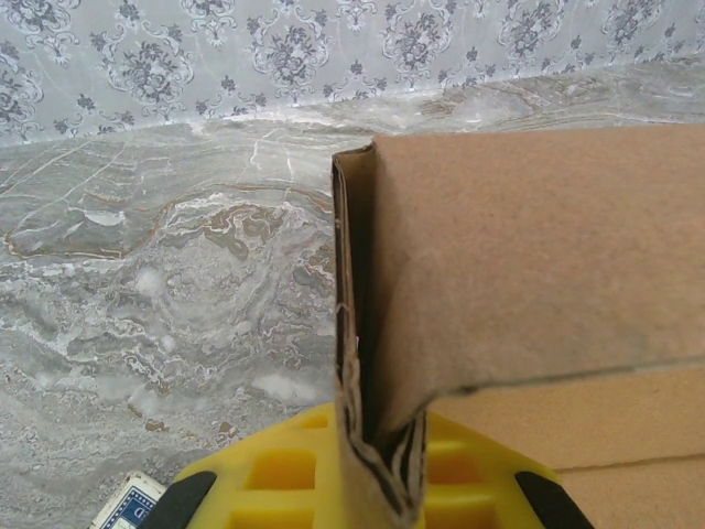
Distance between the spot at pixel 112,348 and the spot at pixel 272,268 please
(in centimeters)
9.8 centimeters

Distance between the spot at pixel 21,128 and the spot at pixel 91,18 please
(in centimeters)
11.5 centimeters

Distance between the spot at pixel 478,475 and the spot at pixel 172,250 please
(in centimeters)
25.6 centimeters

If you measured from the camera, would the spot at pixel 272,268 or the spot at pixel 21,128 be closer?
the spot at pixel 272,268

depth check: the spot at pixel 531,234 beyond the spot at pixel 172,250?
no

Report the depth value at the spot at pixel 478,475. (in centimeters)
6.2 centimeters

